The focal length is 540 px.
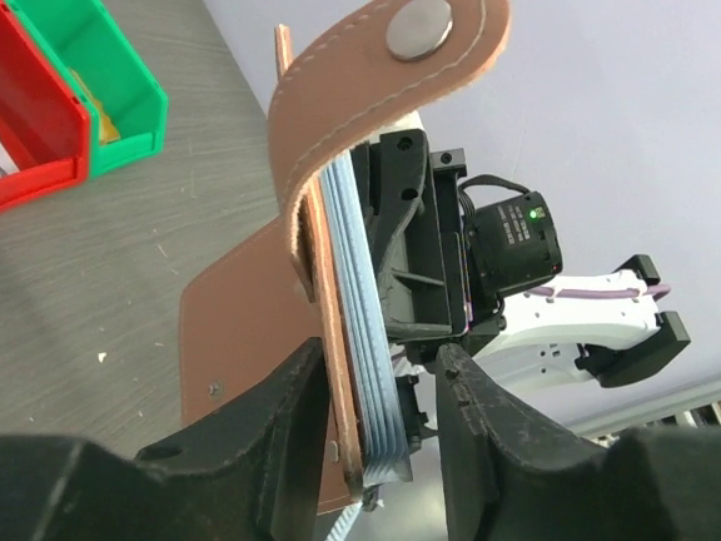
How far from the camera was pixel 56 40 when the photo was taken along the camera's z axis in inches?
23.36

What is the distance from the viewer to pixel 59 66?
496 millimetres

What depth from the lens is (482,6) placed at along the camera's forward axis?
10.3cm

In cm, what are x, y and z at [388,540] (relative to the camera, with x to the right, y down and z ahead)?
(3.9, 36.5, 72.2)

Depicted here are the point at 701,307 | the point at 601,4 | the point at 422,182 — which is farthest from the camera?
the point at 701,307

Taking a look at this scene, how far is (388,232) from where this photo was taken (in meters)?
0.226

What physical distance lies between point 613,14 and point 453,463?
83.1 cm

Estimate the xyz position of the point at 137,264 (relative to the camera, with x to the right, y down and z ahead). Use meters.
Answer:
(-0.232, -0.006, 0.576)

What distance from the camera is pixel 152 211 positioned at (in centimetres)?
62.7

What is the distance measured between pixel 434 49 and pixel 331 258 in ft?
0.168

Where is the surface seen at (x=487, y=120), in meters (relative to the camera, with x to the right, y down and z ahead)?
(0.200, -0.234, 0.842)

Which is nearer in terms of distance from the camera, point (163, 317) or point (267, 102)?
point (163, 317)

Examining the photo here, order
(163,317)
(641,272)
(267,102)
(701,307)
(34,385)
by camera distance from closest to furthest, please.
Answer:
(34,385)
(641,272)
(163,317)
(701,307)
(267,102)

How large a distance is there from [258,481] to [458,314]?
19.4 cm

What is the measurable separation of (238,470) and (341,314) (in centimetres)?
6.4

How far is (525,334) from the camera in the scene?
417 millimetres

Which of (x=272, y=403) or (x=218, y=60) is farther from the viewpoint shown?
(x=218, y=60)

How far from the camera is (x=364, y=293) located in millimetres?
128

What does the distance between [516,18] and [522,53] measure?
5.0 cm

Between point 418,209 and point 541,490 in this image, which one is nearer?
point 541,490

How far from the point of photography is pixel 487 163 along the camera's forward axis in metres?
0.858

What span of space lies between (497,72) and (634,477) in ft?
2.840

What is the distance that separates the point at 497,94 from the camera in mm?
827
